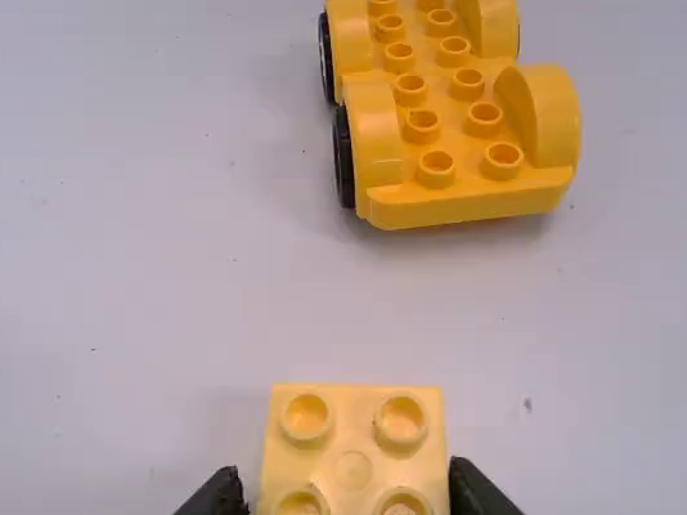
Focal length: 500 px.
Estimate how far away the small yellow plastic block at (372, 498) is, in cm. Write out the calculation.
True span ≈ 3.2 cm
Edges: (259, 498), (448, 498)
Span in the image = 448 − 259 = 189 px
Depth = focal length × true span ÷ span in the image = 500 × 3.2 ÷ 189 = 8.5 cm
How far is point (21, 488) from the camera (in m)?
0.106
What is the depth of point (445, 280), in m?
0.131
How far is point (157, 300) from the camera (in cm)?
13.1
